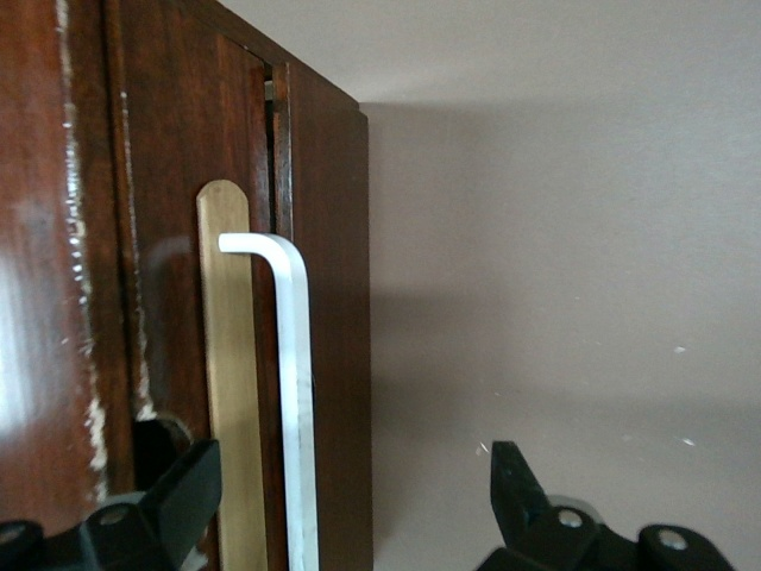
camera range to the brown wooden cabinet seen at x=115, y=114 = 14 cm
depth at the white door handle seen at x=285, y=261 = 17 cm
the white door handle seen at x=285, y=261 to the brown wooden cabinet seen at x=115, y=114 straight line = 7 cm
